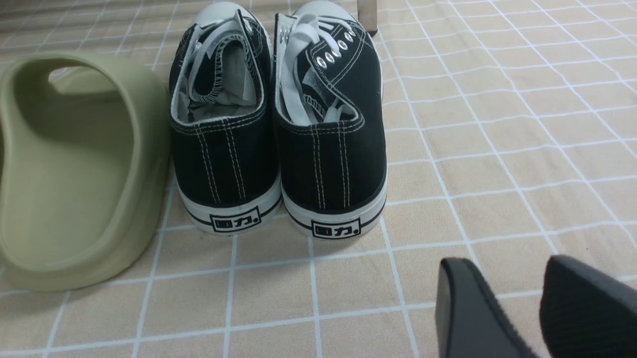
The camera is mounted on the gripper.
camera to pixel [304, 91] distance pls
0.256 m.

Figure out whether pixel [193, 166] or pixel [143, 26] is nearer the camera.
Pixel [193, 166].

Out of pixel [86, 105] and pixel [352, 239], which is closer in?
Pixel [352, 239].

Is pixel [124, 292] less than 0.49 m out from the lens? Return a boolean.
True

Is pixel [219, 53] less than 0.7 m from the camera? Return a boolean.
True

